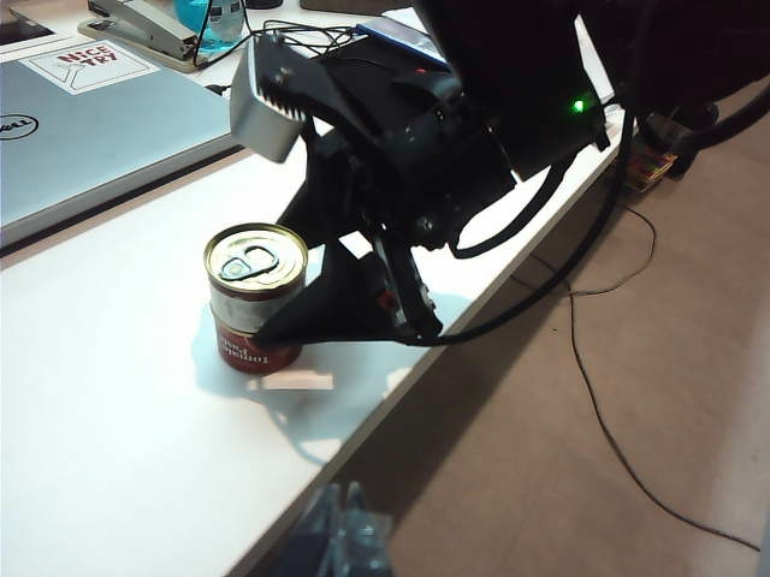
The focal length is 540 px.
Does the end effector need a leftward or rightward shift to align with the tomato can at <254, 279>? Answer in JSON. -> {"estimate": "left"}
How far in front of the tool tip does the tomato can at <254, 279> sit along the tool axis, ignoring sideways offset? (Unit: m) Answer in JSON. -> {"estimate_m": 0.184}
